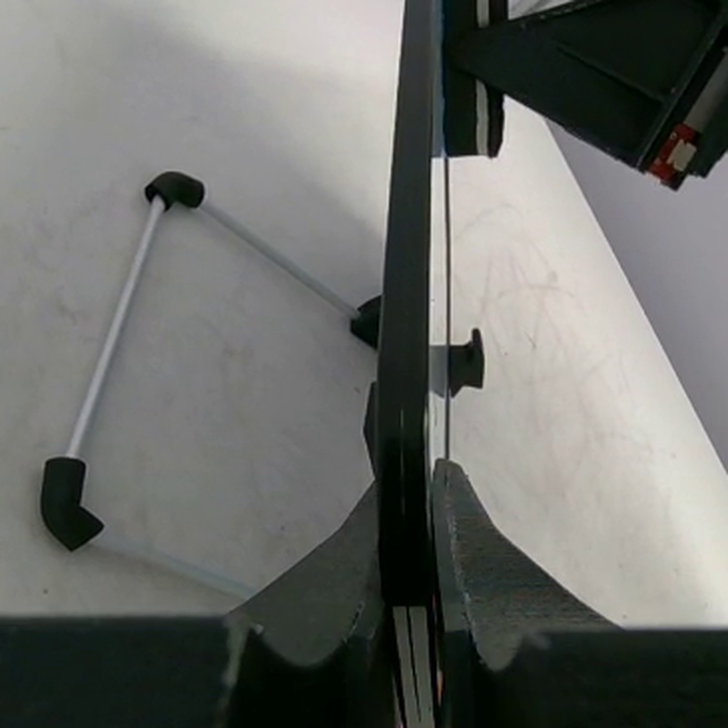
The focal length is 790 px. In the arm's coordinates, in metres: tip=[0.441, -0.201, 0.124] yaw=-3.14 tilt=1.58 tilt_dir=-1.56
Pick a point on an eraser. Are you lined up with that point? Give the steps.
Eraser: pixel (463, 120)
Where the gripper would land, going straight down: (113, 636)
Error right in the picture ~ 0.041 m
Error up in the picture ~ 0.194 m
Picture right, in the arm's axes = (cos(yaw), sin(yaw)) = (cos(-3.14), sin(-3.14)) = (-1.000, -0.002)
Picture up, in the arm's axes = (-sin(yaw), cos(yaw)) = (0.002, -1.000)
Move = error right * picture right + error up * picture up = 0.041 * (-1.000, -0.002) + 0.194 * (0.002, -1.000) = (-0.041, -0.194) m
Goal = tip + move = (0.441, -0.201) + (-0.041, -0.194) = (0.400, -0.395) m
Length of the move = sqrt((-0.041)**2 + (-0.194)**2) = 0.198 m
Lined up (within 0.02 m)? 0.198 >= 0.02, so no
